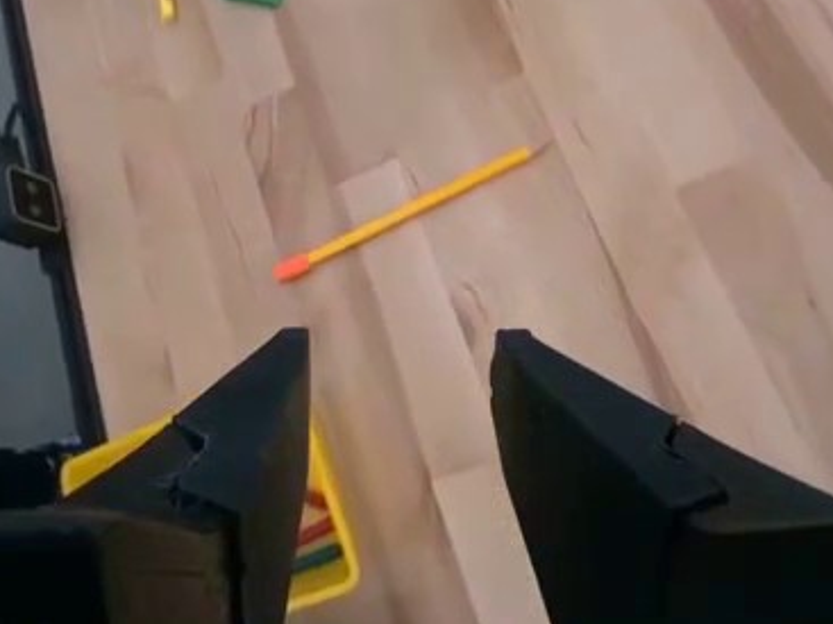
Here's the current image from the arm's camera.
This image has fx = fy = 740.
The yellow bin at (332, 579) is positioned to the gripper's left.
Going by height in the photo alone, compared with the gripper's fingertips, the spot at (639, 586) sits lower.
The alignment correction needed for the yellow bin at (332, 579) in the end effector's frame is 0.014 m left and 0.247 m down.
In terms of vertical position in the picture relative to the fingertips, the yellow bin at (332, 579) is further down.
